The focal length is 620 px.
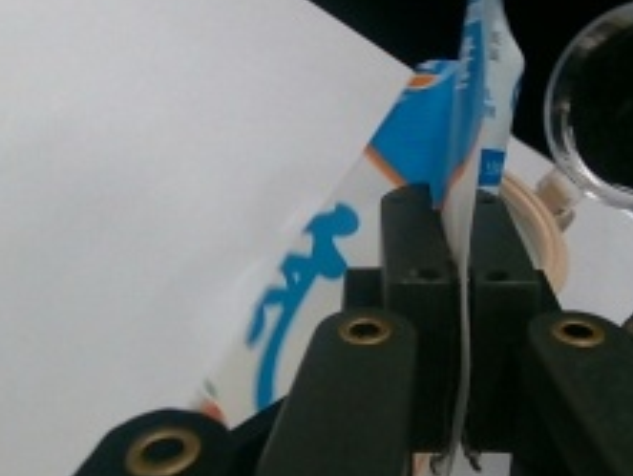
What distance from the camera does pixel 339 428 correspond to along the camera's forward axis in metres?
0.061

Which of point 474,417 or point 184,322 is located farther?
point 184,322

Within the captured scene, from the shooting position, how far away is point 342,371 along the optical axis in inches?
2.79

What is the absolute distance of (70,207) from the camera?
29.7 centimetres

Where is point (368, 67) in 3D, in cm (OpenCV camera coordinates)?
(3.9, -12.3, 45.1)

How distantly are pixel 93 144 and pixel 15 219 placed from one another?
5.8 centimetres

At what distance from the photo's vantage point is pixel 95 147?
323 mm

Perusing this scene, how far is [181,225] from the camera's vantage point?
0.311m

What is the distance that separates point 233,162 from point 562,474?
11.64 inches

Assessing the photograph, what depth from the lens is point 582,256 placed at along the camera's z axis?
399 millimetres

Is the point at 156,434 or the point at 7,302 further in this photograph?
the point at 7,302

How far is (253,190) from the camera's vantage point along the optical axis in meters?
0.339

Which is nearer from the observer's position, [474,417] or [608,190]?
[474,417]

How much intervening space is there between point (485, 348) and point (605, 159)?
0.642 ft

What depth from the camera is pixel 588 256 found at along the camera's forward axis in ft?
1.315

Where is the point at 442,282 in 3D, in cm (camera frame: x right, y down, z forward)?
(1.8, 0.6, 8.6)

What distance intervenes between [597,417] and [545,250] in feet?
0.640

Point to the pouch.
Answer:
(502, 75)
